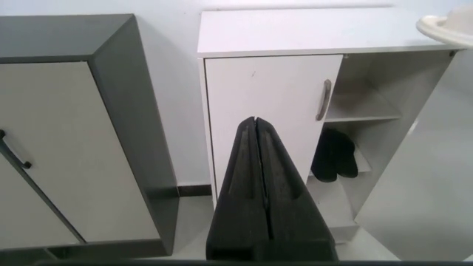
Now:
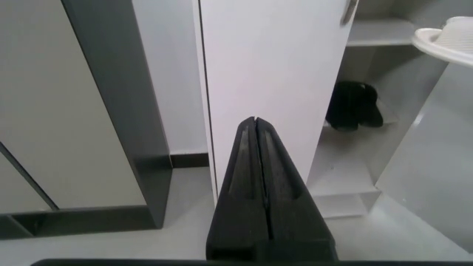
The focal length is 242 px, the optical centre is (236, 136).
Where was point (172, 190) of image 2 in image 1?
[179, 217]
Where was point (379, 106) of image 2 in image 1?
[356, 157]
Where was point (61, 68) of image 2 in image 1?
[100, 149]
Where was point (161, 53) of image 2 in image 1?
[172, 109]
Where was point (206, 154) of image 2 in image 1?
[209, 185]
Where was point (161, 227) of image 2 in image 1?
[171, 253]
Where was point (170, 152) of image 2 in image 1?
[177, 184]
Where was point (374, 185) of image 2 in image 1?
[353, 220]
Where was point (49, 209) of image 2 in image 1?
[78, 242]
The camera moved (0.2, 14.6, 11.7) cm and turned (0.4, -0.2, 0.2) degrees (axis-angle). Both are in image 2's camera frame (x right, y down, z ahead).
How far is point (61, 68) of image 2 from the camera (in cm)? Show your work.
Same point in image 1: (100, 149)
Lens distortion: small
With the camera's turn undone = (100, 149) rotated by (-0.4, 0.2, -0.2) degrees = (101, 151)
Parallax in y = 151 − 68 = 83 px
Pixels from centre = 151 − 136 = 15 px
Depth = (focal length × move down − pixels from centre × move ahead) ÷ parallax = (242 × 14.6 − 15 × 11.7) ÷ 83 = (3533.2 − 175.5) ÷ 83 = 3357.7 ÷ 83 = 40.5 cm
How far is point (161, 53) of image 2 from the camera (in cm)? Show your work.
Same point in image 1: (172, 109)
Lens distortion: small
With the camera's turn undone = (172, 109) rotated by (-0.4, 0.2, -0.2) degrees = (173, 111)
Parallax in y = 111 − 53 = 58 px
Pixels from centre = 111 − 136 = -25 px
Depth = (focal length × move down − pixels from centre × move ahead) ÷ parallax = (242 × 14.6 − (-25) × 11.7) ÷ 58 = (3533.2 − (-292.5)) ÷ 58 = 3825.7 ÷ 58 = 66.0 cm
